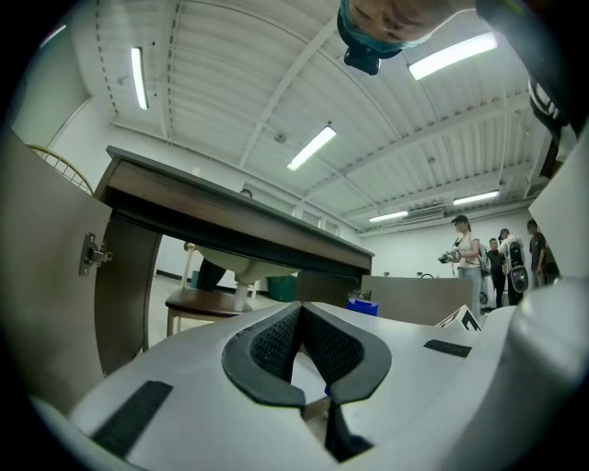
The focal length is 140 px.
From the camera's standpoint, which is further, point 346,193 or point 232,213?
point 346,193

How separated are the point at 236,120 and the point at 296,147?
1163mm

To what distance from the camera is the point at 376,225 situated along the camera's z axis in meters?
4.71

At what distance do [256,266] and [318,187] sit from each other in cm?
330.4

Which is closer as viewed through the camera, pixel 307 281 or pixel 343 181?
pixel 307 281

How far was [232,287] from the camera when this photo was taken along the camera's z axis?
2.21m

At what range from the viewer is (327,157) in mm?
2492

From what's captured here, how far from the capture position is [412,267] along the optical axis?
11.424ft

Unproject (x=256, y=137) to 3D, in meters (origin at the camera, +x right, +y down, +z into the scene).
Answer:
(-0.714, -1.698, 2.078)

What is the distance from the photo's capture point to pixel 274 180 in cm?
333.8

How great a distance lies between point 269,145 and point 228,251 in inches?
111.35

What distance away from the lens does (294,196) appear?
3869mm

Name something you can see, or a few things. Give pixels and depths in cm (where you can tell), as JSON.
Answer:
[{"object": "door hinge", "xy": [94, 253]}, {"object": "desk", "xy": [230, 217], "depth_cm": 22.0}]

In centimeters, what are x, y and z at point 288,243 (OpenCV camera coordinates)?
(-1.8, 1.7, 28.2)

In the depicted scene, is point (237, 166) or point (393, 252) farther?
point (393, 252)

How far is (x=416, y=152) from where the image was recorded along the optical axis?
1.77m

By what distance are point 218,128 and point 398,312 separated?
3.33m

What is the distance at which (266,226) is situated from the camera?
0.842 ft
